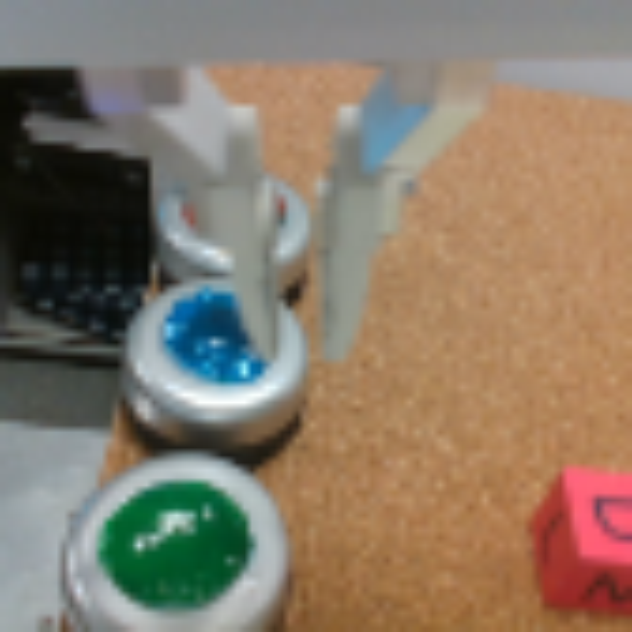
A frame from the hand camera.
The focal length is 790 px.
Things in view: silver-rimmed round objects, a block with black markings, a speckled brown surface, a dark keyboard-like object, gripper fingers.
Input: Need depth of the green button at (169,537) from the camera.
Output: 0.225 meters
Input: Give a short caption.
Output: Gripper above colourful round buttons
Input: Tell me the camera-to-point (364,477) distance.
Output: 0.304 meters
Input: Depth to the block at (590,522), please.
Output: 0.263 meters
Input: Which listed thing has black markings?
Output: Block
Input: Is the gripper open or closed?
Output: The gripper is open, with a gap between its fingers.
